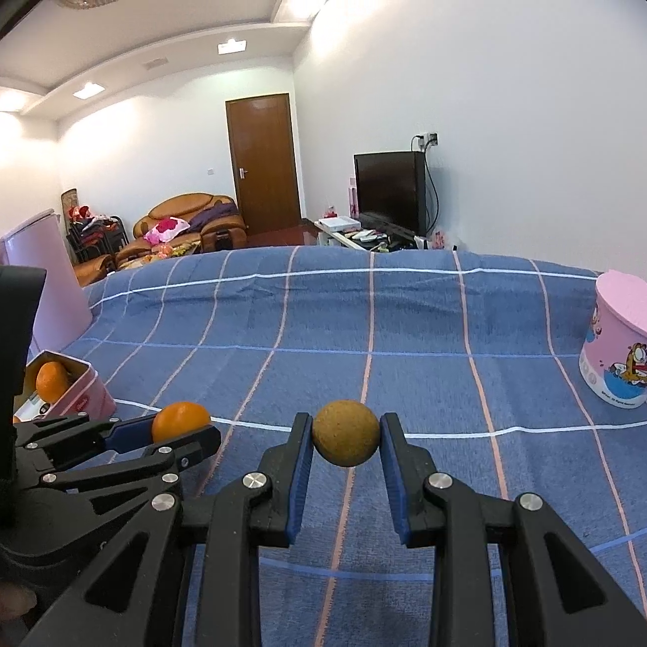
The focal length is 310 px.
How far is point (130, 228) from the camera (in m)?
3.216
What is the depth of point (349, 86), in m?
1.843
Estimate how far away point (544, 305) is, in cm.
25.3
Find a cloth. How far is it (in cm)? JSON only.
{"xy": [390, 349], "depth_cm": 26.8}
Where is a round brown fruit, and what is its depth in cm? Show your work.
Position in the image: (346, 432)
Edges: (346, 399), (346, 467)
Size in pixels = 467 - 399 = 68 px
Real size ≈ 2.5 cm
Depth = focal length * real size / size in pixels = 310 * 2.5 / 68 = 11.4 cm
